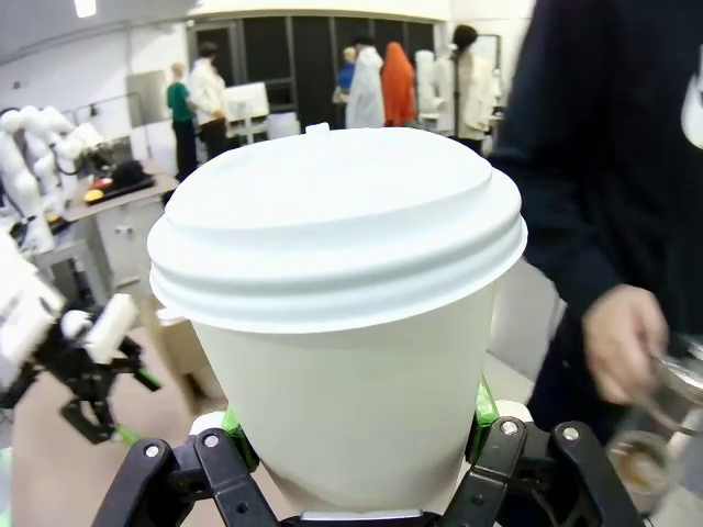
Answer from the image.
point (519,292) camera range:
2.40 m
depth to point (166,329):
0.48 m
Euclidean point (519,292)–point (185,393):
2.30 m
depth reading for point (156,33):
4.69 m
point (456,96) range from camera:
2.72 m
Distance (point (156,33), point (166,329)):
6.17 m
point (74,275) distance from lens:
2.28 m
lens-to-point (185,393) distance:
0.51 m
